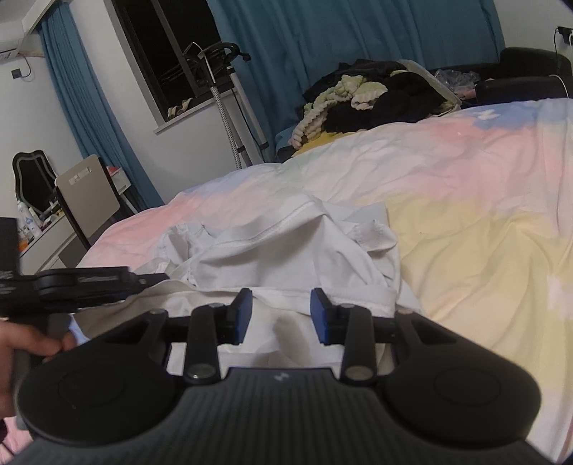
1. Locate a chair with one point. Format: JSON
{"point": [88, 195]}
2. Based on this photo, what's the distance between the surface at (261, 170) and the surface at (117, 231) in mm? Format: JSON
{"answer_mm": 413}
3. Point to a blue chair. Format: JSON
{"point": null}
